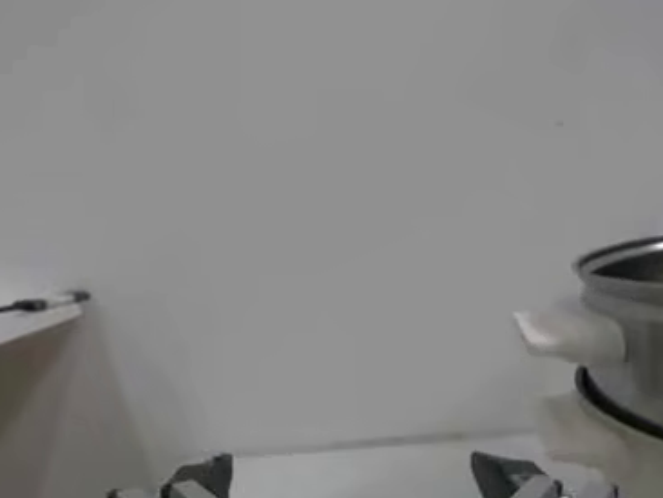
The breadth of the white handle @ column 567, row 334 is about 48 mm.
